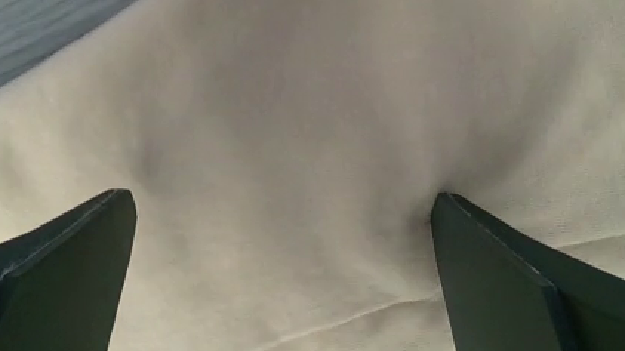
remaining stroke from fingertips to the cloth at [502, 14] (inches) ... 1.0
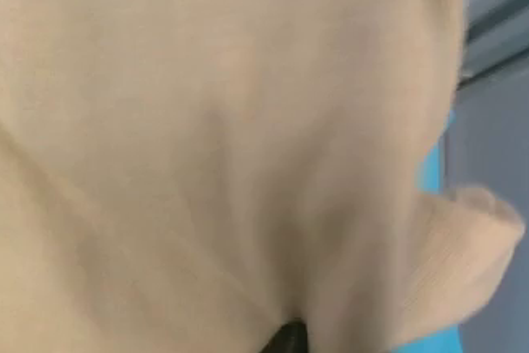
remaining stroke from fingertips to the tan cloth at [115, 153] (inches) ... 1.5
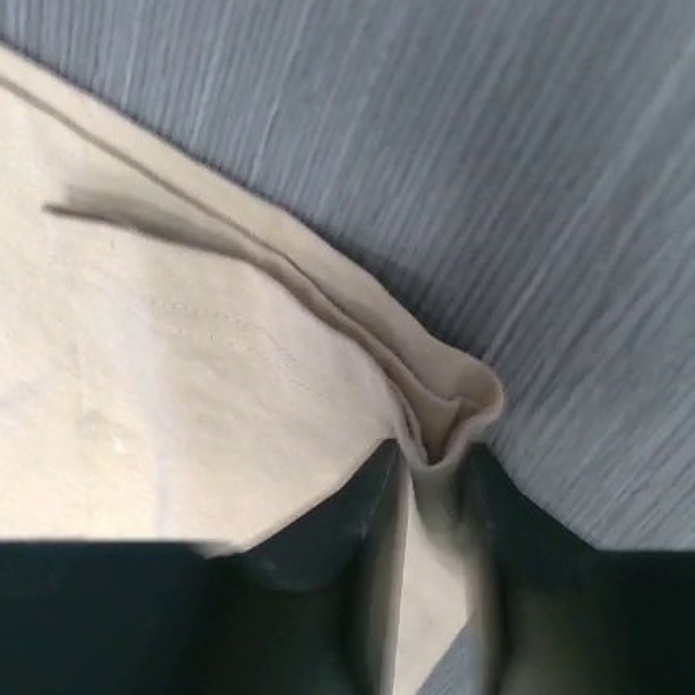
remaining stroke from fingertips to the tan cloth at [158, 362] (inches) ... 1.4
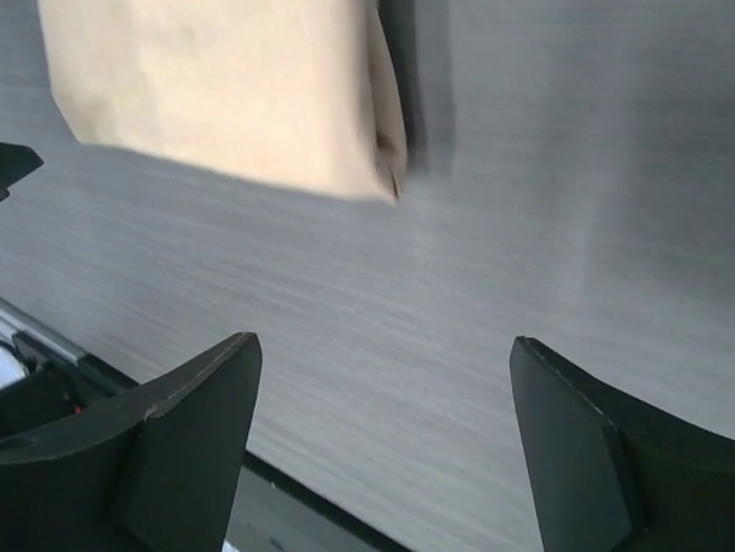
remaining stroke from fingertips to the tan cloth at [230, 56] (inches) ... 4.5
